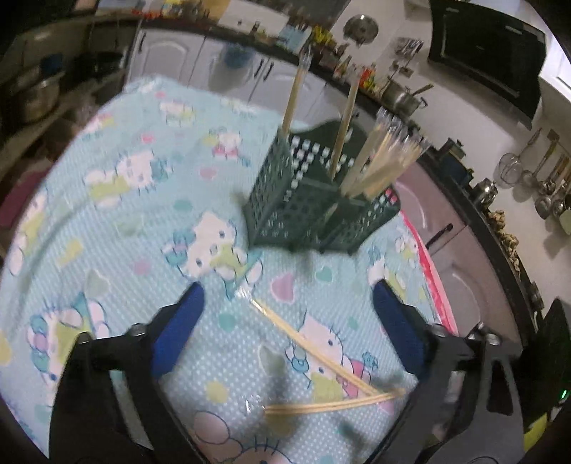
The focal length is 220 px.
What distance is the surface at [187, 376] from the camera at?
The camera sees the surface at [187, 376] at a depth of 13.6 cm.

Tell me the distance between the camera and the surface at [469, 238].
In camera coordinates, the surface at [469, 238] has a depth of 46.2 cm.

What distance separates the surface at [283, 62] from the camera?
From where the picture was taken, the surface at [283, 62] is about 105.7 cm away.

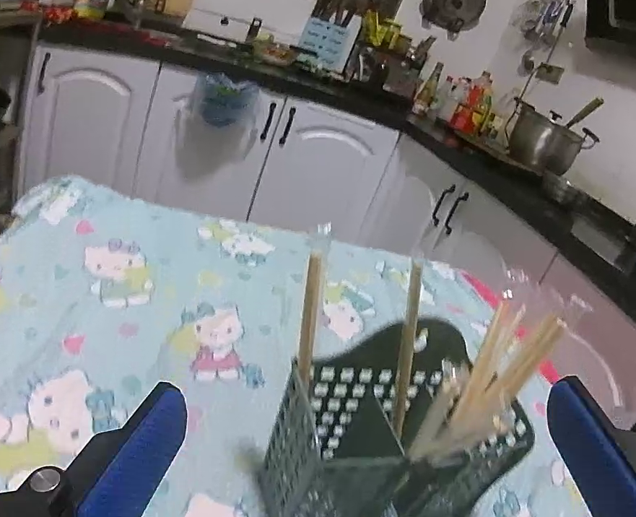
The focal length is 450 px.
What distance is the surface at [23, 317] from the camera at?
The camera sees the surface at [23, 317] at a depth of 36.2 cm.

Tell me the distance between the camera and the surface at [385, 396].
In camera coordinates, the surface at [385, 396] has a depth of 31.6 cm.

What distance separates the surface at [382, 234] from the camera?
From where the picture was taken, the surface at [382, 234] is about 147.4 cm away.

